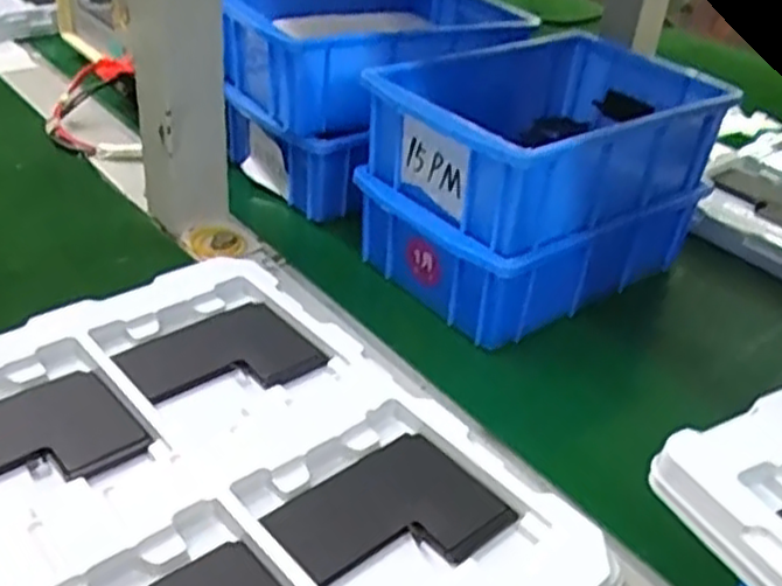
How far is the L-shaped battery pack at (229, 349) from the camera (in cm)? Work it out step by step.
Edge pixels: (112, 357), (328, 359)
Actual span: about 11.0 cm
Apparent span = sqrt((328 - 112)^2 + (359 - 357)^2) = 216 px
Focal length: about 820 px
Distance from the camera = focal length * actual span / apparent span = 820 * 11.0 / 216 = 41.8 cm
